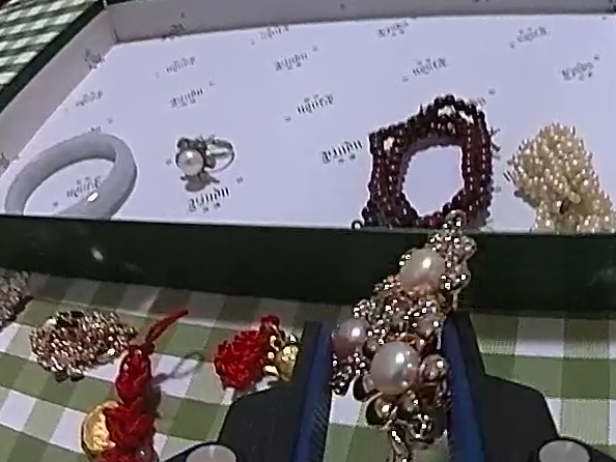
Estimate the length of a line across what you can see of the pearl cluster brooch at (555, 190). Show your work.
Physical size: about 2.5 cm
Opposite edges: (530, 203), (594, 171)
Apparent size = sqrt((594 - 530)^2 + (203 - 171)^2) = 72 px
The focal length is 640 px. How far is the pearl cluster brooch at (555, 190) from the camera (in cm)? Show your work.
Distance from the camera = focal length * physical size / apparent size = 640 * 2.5 / 72 = 22.2 cm
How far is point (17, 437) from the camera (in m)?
0.177
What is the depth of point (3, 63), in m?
0.422
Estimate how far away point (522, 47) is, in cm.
30.8
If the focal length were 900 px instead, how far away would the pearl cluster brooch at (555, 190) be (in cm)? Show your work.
Distance from the camera = focal length * physical size / apparent size = 900 * 2.5 / 72 = 31.2 cm
